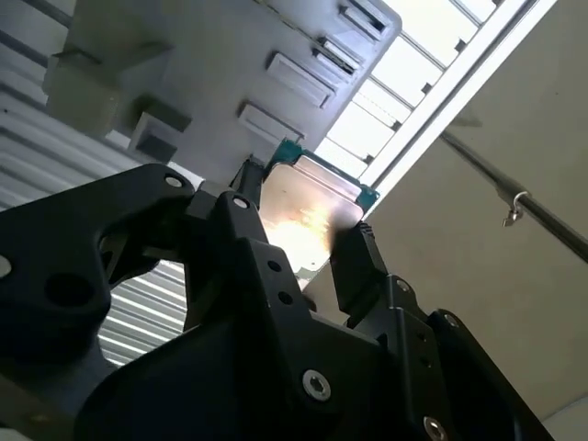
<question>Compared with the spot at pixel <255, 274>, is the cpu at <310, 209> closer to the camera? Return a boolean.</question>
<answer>False</answer>
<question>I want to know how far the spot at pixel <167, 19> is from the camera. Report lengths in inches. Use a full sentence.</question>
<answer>Along the camera's viewing axis, the spot at pixel <167, 19> is 10.9 in out.</answer>
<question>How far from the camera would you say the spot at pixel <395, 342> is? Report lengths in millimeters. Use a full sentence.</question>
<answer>Measured from the camera, the spot at pixel <395, 342> is 87 mm away.</answer>
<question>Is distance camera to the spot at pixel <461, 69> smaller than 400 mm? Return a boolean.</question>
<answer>True</answer>
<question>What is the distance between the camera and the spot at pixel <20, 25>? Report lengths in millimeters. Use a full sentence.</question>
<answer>From the lens, the spot at pixel <20, 25> is about 281 mm away.</answer>
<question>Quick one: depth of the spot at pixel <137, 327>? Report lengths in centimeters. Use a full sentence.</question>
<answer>The spot at pixel <137, 327> lies at roughly 46.1 cm from the camera.</answer>
